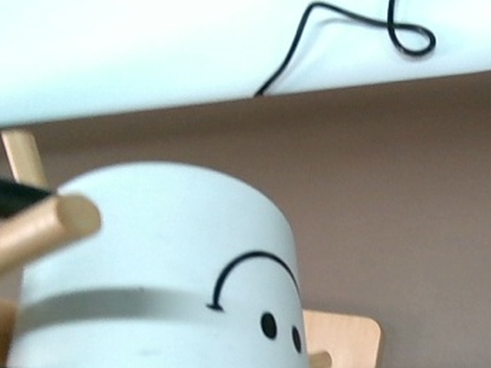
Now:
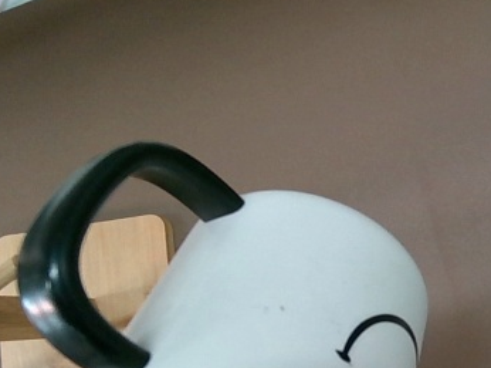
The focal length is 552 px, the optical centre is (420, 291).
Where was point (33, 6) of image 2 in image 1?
[295, 98]
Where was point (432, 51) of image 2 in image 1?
out of view
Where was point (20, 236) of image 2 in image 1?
hidden
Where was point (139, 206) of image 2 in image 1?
[356, 306]
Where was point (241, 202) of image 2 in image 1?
moved
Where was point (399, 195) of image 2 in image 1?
out of view
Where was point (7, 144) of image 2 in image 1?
hidden
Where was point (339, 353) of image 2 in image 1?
moved
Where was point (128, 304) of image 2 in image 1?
out of view
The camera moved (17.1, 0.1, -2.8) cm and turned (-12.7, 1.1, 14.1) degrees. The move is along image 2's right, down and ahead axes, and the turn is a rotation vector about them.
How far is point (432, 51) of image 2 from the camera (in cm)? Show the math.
Match in image 1: out of view, so can't triangulate
Depth ~ 44.3 cm
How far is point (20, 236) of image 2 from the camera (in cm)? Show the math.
Match in image 1: hidden, so can't triangulate
Depth ~ 47.8 cm
